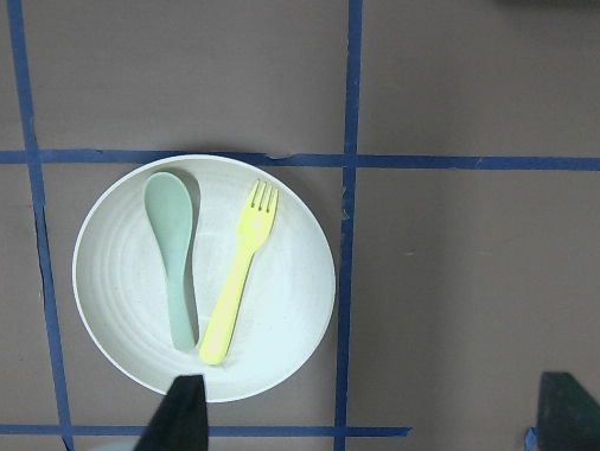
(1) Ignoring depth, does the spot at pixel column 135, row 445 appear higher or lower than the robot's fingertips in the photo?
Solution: Lower
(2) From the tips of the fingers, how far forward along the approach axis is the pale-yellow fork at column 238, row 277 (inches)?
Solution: 10.9in
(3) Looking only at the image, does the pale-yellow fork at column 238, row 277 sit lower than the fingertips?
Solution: No
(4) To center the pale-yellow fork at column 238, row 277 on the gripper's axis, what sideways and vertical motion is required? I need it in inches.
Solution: Left: 3.6in, down: 1.4in
